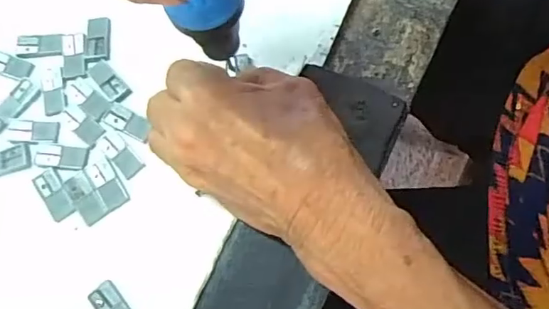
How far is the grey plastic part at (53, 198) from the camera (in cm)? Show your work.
Edges: (41, 173), (67, 216)
True span ≈ 2.7 cm
Span in pixels = √((67 - 41)² + (216 - 173)²) = 50 px
Focal length ≈ 510 px
Distance from the camera = focal length · true span / span in pixels = 510 · 2.7 / 50 = 27.5 cm
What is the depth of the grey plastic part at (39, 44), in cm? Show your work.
Edges: (17, 46), (62, 45)
True span ≈ 2.7 cm
Span in pixels = √((62 - 17)² + (46 - 45)²) = 45 px
Distance from the camera = focal length · true span / span in pixels = 510 · 2.7 / 45 = 30.6 cm
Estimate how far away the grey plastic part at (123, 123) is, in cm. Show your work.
Edges: (104, 115), (148, 136)
True span ≈ 2.6 cm
Span in pixels = √((148 - 104)² + (136 - 115)²) = 49 px
Distance from the camera = focal length · true span / span in pixels = 510 · 2.6 / 49 = 27.1 cm
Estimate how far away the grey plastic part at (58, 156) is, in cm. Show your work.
Edges: (35, 154), (87, 158)
True span ≈ 2.8 cm
Span in pixels = √((87 - 35)² + (158 - 154)²) = 52 px
Distance from the camera = focal length · true span / span in pixels = 510 · 2.8 / 52 = 27.5 cm
